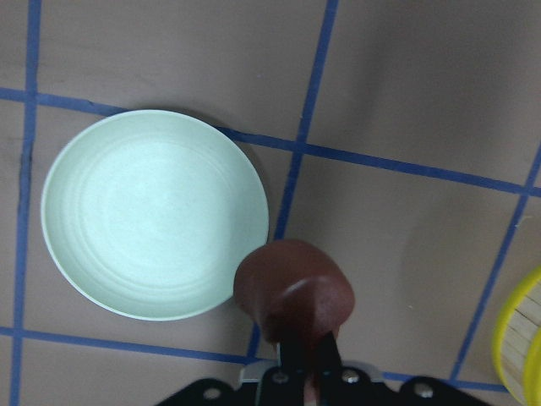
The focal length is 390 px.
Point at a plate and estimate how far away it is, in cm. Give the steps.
Position in the image: (155, 211)
Opposite edges: (95, 302), (208, 125)
Size in pixels = √((208 − 95)² + (302 − 125)²) = 210 px
True size ≈ 20.1 cm
Depth = focal length × true size / size in pixels = 390 × 20.1 / 210 = 37.3 cm
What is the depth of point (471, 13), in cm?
35.1
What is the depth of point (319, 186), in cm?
38.3
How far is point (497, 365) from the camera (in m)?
0.447
